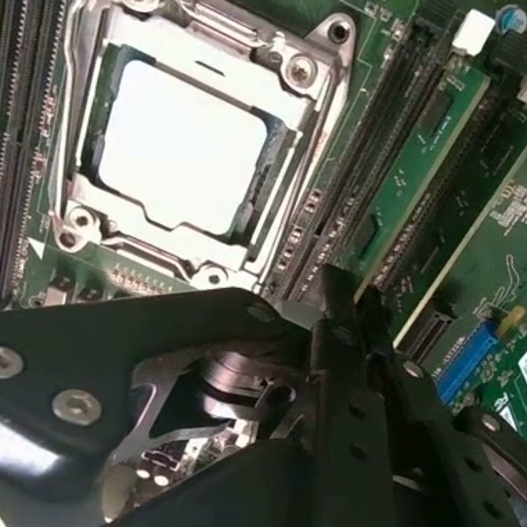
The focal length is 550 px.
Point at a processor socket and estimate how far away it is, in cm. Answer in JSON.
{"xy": [201, 114], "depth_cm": 15.4}
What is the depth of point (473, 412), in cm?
12.4
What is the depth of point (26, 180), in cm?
17.7
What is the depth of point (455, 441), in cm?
10.1
